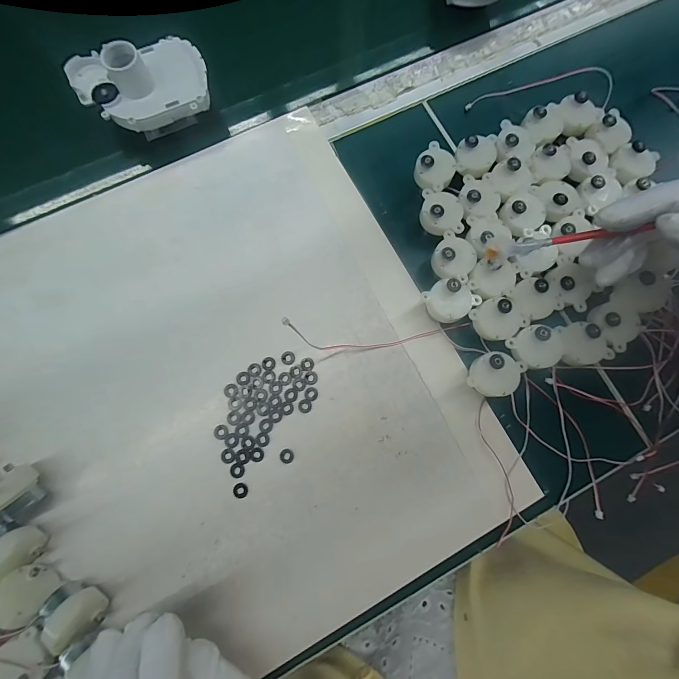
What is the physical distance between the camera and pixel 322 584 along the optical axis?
230 mm

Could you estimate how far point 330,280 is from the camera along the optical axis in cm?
28.0

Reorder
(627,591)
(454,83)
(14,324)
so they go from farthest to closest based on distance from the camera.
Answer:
(454,83) > (14,324) > (627,591)

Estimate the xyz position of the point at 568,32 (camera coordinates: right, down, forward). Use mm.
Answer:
(225, -300, 330)

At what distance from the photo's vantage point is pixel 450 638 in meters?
0.213

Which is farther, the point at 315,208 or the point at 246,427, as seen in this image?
the point at 315,208

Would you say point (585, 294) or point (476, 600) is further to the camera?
point (585, 294)

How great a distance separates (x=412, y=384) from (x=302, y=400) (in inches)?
3.42

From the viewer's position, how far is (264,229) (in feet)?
0.948

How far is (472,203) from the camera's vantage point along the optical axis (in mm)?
267

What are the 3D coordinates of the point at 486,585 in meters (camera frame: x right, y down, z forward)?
(0.102, 0.171, 0.234)

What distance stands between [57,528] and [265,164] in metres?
0.324

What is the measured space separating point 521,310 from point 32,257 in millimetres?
386

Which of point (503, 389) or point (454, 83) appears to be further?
point (454, 83)

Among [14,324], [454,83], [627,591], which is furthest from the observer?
[454,83]

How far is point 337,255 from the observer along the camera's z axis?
283 mm

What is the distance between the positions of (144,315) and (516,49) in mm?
424

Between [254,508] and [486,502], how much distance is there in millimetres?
170

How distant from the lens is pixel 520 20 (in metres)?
0.334

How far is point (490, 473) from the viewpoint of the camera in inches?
9.89

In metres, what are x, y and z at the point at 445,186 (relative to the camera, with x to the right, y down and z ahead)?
(0.085, -0.123, 0.270)

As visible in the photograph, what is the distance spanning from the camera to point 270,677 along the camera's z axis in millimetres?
212

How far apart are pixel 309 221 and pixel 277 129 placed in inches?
3.62
